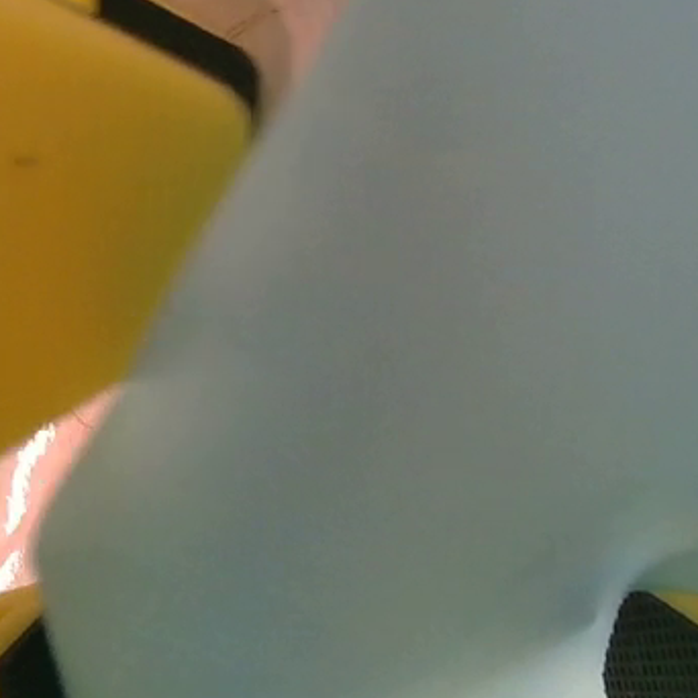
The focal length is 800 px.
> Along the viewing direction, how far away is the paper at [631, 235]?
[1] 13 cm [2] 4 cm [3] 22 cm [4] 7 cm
4
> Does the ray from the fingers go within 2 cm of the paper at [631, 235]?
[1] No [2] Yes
1
